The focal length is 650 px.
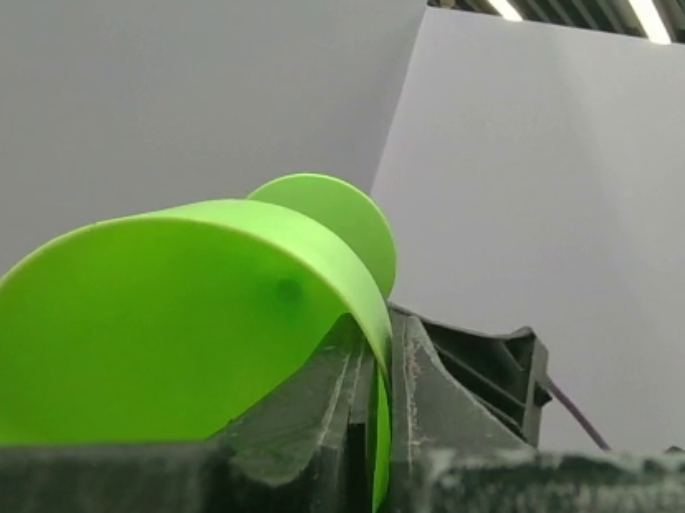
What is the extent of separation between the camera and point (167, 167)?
2.449 ft

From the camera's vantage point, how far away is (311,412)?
8.7 centimetres

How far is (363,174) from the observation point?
0.996 metres

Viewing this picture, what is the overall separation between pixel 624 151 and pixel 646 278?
17.3 centimetres

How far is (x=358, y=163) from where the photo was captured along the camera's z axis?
0.982 meters

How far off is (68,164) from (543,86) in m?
0.620

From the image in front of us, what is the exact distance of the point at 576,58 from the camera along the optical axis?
0.876 metres

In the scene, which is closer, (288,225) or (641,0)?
(288,225)

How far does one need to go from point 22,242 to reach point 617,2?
3.362 meters

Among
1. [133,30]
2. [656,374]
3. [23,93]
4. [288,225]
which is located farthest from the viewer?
[656,374]

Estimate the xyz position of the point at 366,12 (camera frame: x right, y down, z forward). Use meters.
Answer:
(0.034, -0.340, 0.900)

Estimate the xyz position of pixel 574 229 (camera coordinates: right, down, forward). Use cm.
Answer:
(31.5, -3.7, 85.0)

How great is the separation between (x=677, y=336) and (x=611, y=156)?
252mm

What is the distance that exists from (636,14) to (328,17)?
302.3 centimetres

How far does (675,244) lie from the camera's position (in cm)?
77.9

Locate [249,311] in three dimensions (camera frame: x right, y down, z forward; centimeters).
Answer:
(-2.5, 1.5, 17.8)

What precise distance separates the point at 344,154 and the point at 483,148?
0.670 ft

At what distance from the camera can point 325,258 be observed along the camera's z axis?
5.25 inches

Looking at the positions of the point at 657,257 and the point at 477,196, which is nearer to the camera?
the point at 657,257

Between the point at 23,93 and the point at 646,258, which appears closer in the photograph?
the point at 23,93

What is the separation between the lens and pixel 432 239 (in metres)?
0.962

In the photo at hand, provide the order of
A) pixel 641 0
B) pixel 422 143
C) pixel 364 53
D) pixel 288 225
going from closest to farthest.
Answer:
pixel 288 225 → pixel 364 53 → pixel 422 143 → pixel 641 0

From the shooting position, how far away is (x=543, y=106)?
0.894 m
